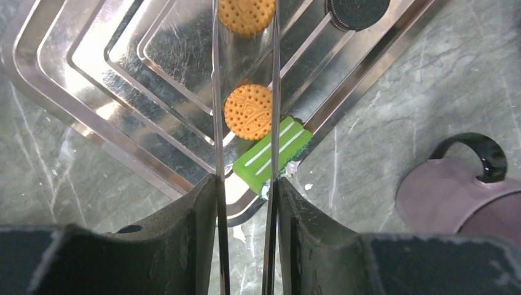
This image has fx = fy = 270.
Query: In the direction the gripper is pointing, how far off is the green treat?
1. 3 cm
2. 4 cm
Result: 2
